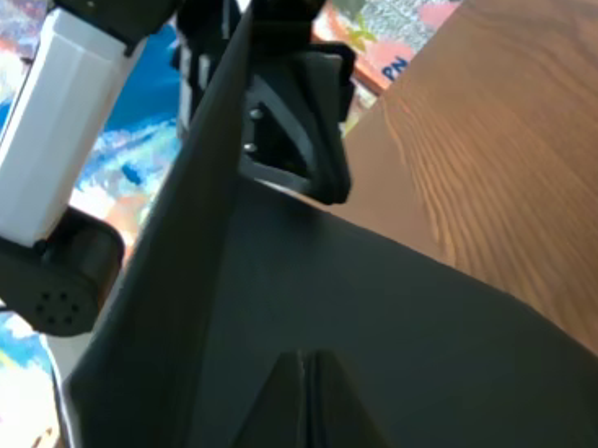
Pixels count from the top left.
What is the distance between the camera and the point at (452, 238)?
about 53.6 cm
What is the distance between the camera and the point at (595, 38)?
about 50.9 cm
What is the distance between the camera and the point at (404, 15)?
about 109.6 cm
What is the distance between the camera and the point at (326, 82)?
about 27.3 cm
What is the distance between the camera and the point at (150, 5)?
about 32.0 cm
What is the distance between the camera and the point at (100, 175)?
about 134.2 cm
